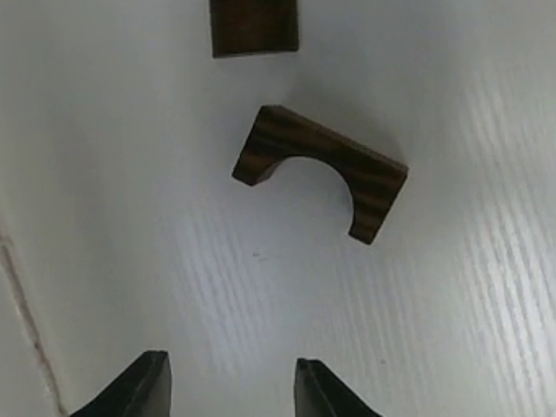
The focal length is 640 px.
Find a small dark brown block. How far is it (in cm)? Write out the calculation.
Pixel: (253, 4)
Endpoints: (211, 15), (298, 9)
Span in the image = √((298 - 211)² + (15 - 9)²) = 87 px
Physical span ≈ 3.3 cm
Distance from the camera = focal length · physical span / span in the image = 640 · 3.3 / 87 = 24.3 cm
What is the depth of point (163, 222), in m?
0.288
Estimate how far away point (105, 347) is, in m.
0.314
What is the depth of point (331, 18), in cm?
24.7
